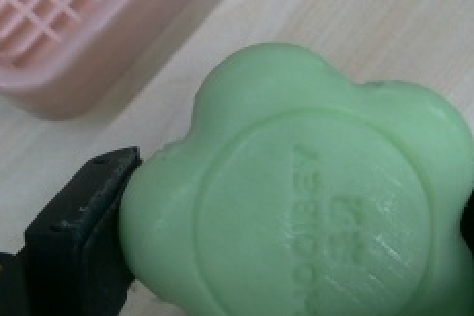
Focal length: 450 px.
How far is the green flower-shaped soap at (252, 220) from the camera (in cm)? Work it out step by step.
Physical size ≈ 5.7 cm
Opposite edges: (121, 222), (458, 218)
Size in the image = √((458 − 121)² + (222 − 218)²) = 337 px
Distance = focal length × physical size / size in the image = 450 × 5.7 / 337 = 7.6 cm
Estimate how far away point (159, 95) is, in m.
0.170
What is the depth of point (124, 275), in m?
0.082
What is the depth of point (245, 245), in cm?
7.0
